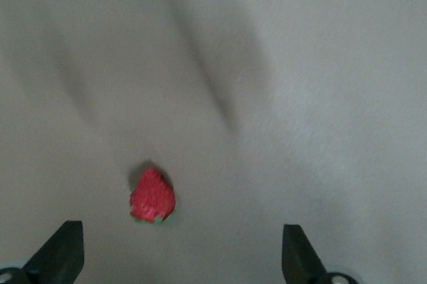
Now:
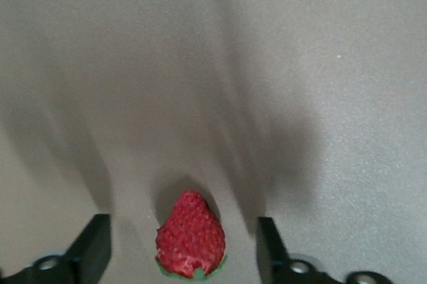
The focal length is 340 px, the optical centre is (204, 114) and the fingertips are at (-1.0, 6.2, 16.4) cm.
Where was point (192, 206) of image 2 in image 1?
[152, 178]
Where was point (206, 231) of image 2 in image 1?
[161, 192]
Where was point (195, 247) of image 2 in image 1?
[154, 203]
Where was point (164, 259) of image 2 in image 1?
[135, 211]
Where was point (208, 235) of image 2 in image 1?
[163, 195]
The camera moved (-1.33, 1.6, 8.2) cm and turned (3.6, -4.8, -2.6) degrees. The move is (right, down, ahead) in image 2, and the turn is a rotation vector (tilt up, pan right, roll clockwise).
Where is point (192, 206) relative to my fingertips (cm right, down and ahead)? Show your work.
Same point in image 1: (152, 178)
Lens distortion: small
Corrected for the turn = (152, 178) rotated by (-3.6, 4.8, 2.6) degrees = (177, 198)
Disparity in x = 177 - 192 = -15 px
Pixels from centre = 177 - 204 = -27 px
Depth = (focal length * move right - pixels from centre * move ahead) / disparity = (340 * (-1.33) - (-27) * 8.2) / (-15) = (-452.2 - (-221.4)) / (-15) = -230.8 / (-15) = 15.4 cm
Right of the camera = (x - centre x) * depth / focal length = (192 - 204) * 15.4 / 340 = -0.5 cm
Down from the camera = (y - centre y) * depth / focal length = (206 - 114) * 15.4 / 340 = 4.2 cm
From the fingertips = (right, down, depth) - fingertips = (-0.5, 4.2, 15.4) - (-1.0, 6.2, 16.4) = (0.5, -2.0, -1.0) cm
Would the fingertips close on that exact spot? no
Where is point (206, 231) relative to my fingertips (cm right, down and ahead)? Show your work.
Same point in image 1: (161, 192)
Lens distortion: small
Corrected for the turn = (161, 192) rotated by (-3.6, 4.8, 2.6) degrees = (185, 213)
Disparity in x = 185 - 206 = -21 px
Pixels from centre = 185 - 204 = -19 px
Depth = (focal length * move right - pixels from centre * move ahead) / disparity = (340 * (-1.33) - (-19) * 8.2) / (-21) = (-452.2 - (-155.8)) / (-21) = -296.4 / (-21) = 14.1 cm
Right of the camera = (x - centre x) * depth / focal length = (206 - 204) * 14.1 / 340 = 0.1 cm
Down from the camera = (y - centre y) * depth / focal length = (231 - 114) * 14.1 / 340 = 4.9 cm
From the fingertips = (right, down, depth) - fingertips = (0.1, 4.9, 14.1) - (-1.0, 6.2, 16.4) = (1.1, -1.3, -2.3) cm
Would the fingertips close on that exact spot? maybe
